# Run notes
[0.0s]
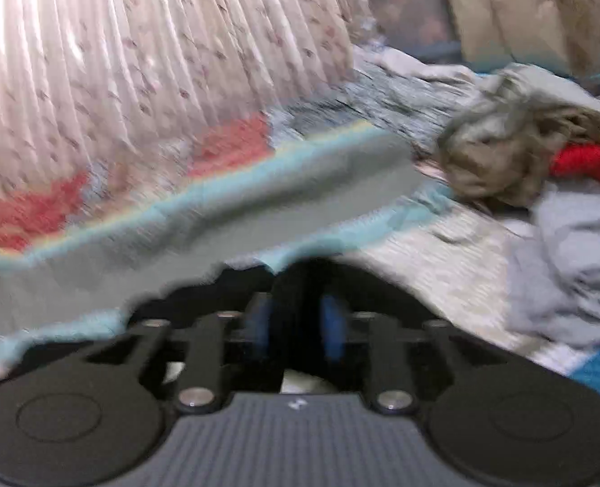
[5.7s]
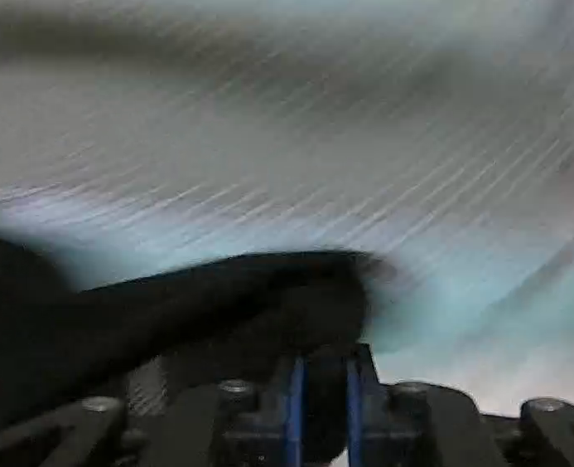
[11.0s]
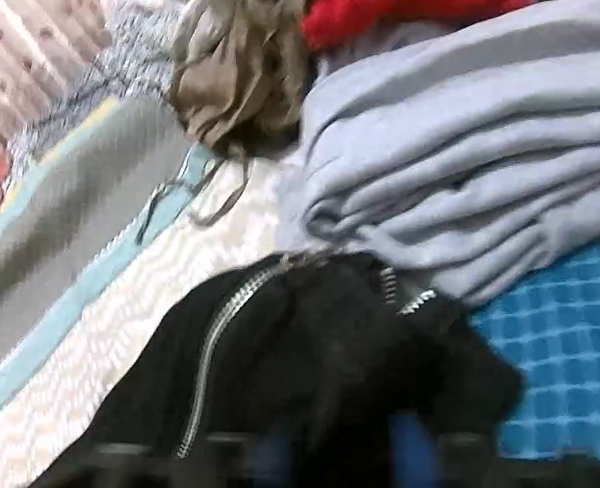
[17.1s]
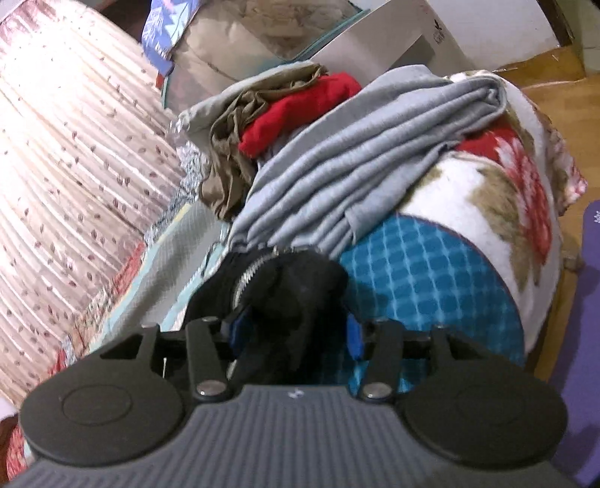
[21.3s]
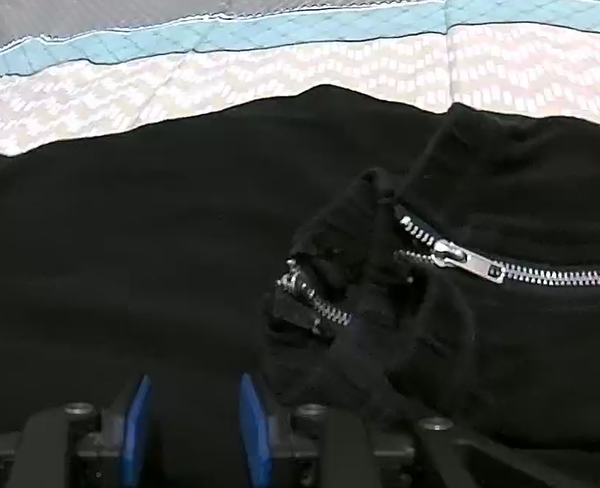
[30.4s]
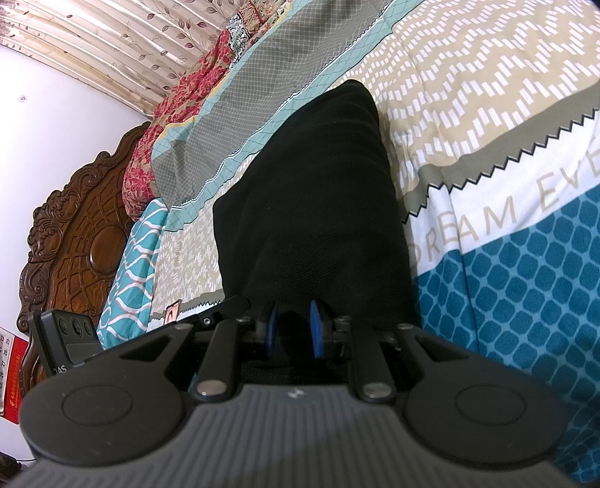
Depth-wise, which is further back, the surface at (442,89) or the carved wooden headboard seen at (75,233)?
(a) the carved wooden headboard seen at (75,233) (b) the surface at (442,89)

(a) the carved wooden headboard seen at (75,233)

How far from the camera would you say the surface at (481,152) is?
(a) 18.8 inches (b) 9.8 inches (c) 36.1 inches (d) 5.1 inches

(d) 5.1 inches

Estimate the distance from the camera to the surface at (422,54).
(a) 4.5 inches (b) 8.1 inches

(b) 8.1 inches

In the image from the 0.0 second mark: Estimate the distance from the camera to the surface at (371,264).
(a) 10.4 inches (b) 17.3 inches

(b) 17.3 inches

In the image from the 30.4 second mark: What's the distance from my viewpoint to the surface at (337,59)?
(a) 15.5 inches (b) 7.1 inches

(a) 15.5 inches

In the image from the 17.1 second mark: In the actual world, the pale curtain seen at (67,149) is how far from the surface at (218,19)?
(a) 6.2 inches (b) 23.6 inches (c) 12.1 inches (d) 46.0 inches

(d) 46.0 inches

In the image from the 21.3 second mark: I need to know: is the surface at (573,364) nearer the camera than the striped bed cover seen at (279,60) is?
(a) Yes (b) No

(a) Yes

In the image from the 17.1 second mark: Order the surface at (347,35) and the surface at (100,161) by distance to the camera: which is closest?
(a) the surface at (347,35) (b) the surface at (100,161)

(a) the surface at (347,35)

